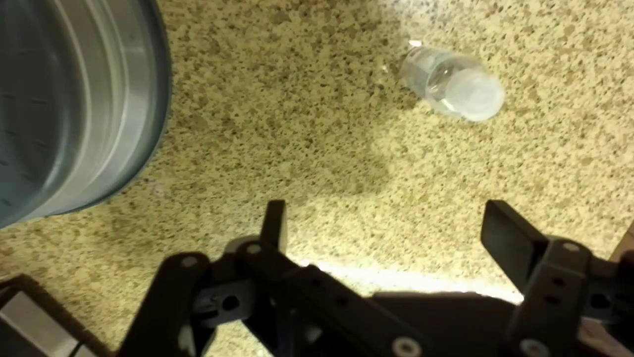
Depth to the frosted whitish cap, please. 17.6 centimetres
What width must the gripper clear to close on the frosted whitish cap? 2.8 centimetres
